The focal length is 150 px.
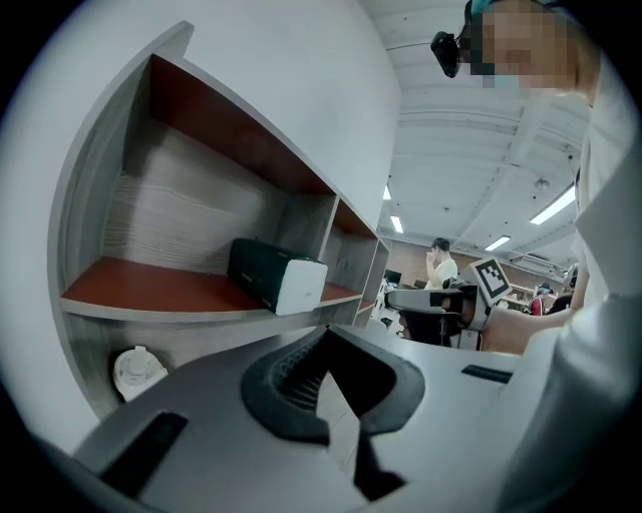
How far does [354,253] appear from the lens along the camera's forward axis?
558 mm

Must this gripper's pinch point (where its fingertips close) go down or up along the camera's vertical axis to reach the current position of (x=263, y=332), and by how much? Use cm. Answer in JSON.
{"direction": "down", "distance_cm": 15.4}

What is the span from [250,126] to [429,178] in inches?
109.58

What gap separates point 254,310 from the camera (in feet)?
0.580

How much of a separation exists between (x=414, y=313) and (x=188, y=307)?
0.857 ft

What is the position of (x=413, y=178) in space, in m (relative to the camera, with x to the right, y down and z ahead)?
(1.523, -1.271, 2.150)

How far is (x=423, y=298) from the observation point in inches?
6.67

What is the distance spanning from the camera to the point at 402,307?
17.7cm

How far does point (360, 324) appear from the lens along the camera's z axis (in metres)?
0.735

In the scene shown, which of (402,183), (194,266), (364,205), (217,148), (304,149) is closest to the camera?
(217,148)

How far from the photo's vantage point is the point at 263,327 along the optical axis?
35.9 centimetres

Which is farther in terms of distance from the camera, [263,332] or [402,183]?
[402,183]

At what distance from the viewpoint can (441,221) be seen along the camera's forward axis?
306.4 cm

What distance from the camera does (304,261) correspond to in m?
0.195

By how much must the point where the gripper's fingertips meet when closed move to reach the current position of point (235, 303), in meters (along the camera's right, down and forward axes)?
(-0.121, 0.009, 0.065)

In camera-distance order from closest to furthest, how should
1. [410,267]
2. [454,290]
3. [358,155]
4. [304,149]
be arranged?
[454,290], [304,149], [358,155], [410,267]

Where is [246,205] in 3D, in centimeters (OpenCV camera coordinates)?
(-14.7, -9.4, 26.6)

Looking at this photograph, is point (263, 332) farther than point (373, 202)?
No

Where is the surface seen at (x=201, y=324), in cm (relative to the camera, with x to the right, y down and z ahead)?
(-23.4, 13.5, 23.1)

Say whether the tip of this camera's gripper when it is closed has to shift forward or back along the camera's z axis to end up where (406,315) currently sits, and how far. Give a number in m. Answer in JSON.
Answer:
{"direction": "forward", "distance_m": 0.069}

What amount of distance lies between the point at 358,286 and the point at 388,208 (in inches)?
141.69

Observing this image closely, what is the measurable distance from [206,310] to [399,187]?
125.99 inches

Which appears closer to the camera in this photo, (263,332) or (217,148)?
(217,148)

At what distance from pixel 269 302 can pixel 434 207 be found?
3.630 meters

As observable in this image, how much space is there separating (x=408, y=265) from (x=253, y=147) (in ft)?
14.525

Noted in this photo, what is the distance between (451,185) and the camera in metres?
1.864

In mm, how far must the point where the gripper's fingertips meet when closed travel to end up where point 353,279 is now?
447
